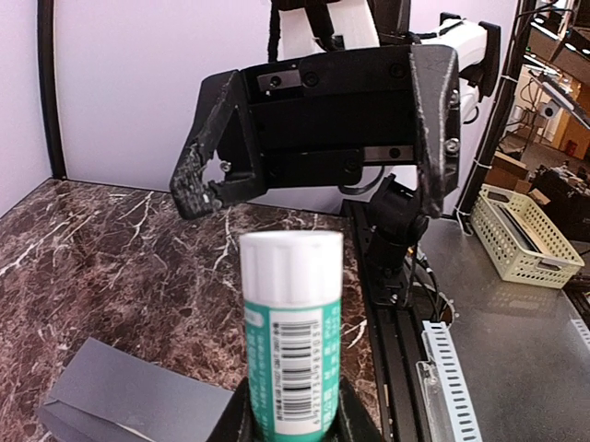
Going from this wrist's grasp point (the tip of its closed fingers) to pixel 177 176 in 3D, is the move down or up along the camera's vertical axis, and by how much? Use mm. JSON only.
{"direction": "up", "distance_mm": 69}

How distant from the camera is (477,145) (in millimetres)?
595

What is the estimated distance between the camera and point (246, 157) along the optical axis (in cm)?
15.1

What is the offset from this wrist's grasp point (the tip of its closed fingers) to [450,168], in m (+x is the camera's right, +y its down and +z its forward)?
(0.067, -0.077, 0.030)

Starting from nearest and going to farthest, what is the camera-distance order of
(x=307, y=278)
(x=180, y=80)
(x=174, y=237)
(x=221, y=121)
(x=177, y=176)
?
(x=307, y=278), (x=177, y=176), (x=221, y=121), (x=174, y=237), (x=180, y=80)

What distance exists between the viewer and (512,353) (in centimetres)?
36.7

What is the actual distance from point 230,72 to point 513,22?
653 millimetres

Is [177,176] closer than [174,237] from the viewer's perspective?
Yes

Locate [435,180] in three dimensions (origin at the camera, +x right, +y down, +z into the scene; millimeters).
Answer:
(37, -11, 73)

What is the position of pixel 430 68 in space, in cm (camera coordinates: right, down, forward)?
(5.3, -5.6, 9.9)

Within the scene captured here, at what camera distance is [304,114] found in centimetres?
15.1

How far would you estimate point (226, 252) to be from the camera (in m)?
0.494

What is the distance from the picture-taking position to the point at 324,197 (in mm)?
682

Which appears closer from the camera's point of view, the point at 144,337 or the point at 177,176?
the point at 177,176

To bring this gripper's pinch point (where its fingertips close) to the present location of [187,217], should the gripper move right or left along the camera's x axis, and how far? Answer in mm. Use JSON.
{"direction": "left", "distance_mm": 36}

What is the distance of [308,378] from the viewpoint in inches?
2.49

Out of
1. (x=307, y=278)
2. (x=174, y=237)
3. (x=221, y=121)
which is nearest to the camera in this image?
(x=307, y=278)

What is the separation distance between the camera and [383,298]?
1.450 feet

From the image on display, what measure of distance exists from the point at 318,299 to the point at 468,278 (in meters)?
0.560

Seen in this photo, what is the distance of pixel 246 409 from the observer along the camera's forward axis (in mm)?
70

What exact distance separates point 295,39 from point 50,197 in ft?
2.126

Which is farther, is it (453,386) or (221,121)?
(453,386)

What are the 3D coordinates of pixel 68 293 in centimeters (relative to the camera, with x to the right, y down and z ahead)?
(-30.8, 10.0, 36.5)

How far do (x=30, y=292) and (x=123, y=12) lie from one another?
55.4 cm

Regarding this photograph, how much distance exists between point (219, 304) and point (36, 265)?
312 millimetres

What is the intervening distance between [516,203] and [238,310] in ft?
2.473

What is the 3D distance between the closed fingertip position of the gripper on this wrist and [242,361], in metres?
0.272
